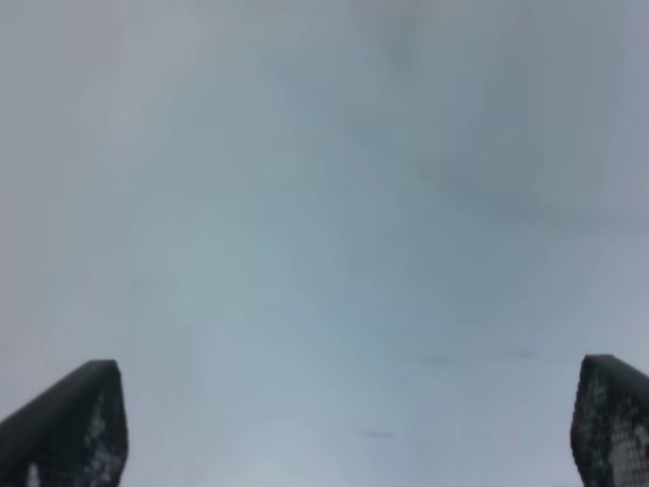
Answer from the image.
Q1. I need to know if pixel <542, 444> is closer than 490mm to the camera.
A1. Yep.

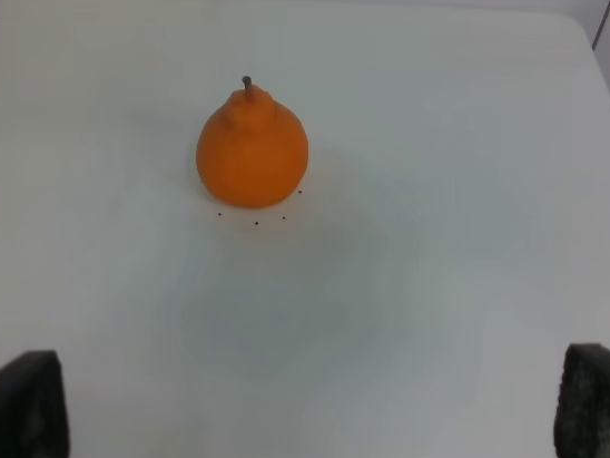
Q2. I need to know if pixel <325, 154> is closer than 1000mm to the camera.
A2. Yep.

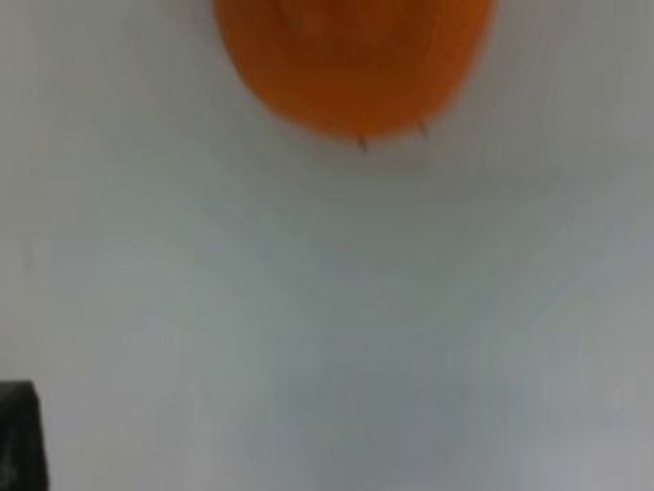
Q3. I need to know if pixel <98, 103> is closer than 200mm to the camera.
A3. Nope.

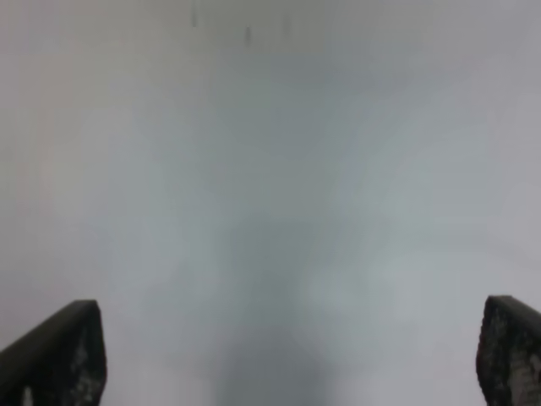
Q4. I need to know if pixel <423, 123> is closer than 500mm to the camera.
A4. Yep.

